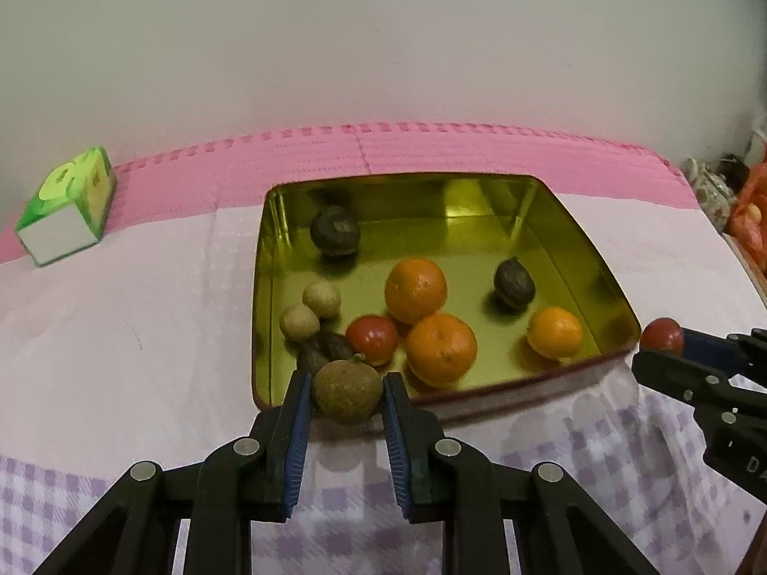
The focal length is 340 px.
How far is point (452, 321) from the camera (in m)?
0.19
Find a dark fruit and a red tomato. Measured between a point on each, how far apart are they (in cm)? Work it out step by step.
Dark fruit: at (335, 233), depth ≈ 25.2 cm
Red tomato: at (372, 336), depth ≈ 19.3 cm
Difference across the image ≈ 7.2 cm
Depth difference = 25.2 - 19.3 = 5.9 cm
Total distance = sqrt(difference across the image^2 + depth difference^2) = sqrt(7.2^2 + 5.9^2) = 9.3 cm
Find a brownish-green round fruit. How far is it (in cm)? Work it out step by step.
Pixel: (348, 388)
Edge pixels: (312, 391), (382, 391)
Size in pixels = 382 - 312 = 70 px
True size ≈ 2.3 cm
Depth = focal length * true size / size in pixels = 340 * 2.3 / 70 = 11.2 cm
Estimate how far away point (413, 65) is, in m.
0.36
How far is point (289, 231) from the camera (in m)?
0.28
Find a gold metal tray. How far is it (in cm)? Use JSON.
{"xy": [465, 222], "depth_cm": 29.2}
